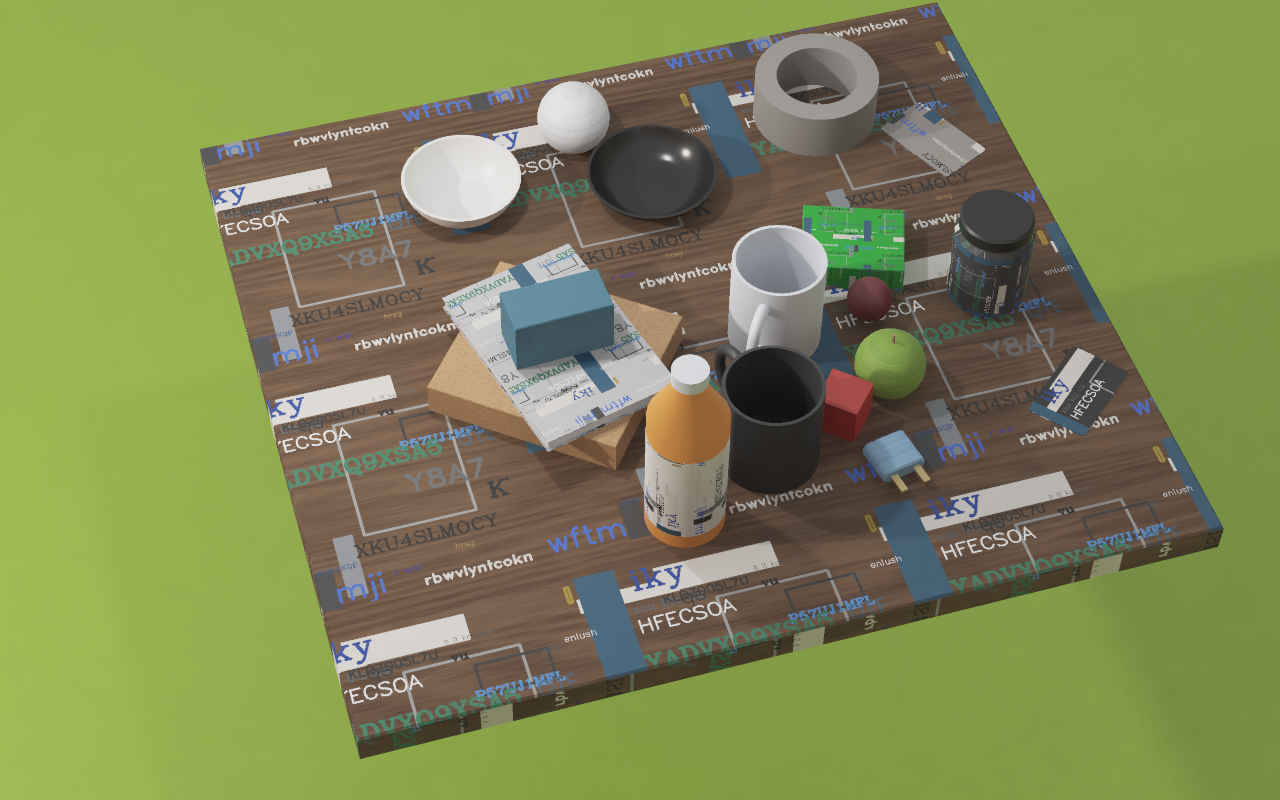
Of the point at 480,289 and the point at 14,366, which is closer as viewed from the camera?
the point at 480,289

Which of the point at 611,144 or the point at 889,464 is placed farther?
the point at 611,144

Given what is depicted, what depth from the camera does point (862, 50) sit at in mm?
2412

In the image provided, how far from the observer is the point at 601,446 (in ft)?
7.012

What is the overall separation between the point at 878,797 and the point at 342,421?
0.867m

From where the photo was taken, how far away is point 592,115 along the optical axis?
2.344 metres

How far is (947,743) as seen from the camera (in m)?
2.799

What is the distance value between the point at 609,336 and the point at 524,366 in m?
0.076

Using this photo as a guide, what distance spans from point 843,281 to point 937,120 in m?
0.236

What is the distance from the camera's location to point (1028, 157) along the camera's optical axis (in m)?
3.364

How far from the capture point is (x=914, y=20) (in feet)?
8.232

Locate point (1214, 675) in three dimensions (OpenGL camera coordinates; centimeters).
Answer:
(64.0, -30.7, -285.8)

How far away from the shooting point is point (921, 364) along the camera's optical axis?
2178 millimetres

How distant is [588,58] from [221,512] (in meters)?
0.875

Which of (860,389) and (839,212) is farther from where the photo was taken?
(839,212)

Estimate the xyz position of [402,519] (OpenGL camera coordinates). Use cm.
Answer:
(-19.6, -9.9, -212.1)

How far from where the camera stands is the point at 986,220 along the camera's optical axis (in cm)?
220.4
